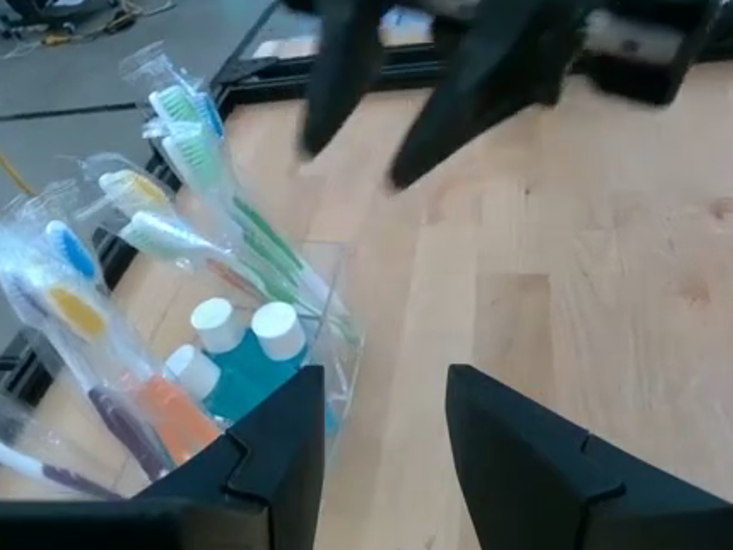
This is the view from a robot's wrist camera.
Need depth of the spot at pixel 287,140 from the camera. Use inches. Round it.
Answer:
23
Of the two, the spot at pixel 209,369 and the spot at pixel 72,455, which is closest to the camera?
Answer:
spot at pixel 209,369
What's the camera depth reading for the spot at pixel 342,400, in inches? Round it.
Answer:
13
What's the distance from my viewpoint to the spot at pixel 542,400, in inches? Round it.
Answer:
13
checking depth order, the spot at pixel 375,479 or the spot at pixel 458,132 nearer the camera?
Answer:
spot at pixel 458,132
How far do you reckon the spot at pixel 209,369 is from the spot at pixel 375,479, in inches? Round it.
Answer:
4
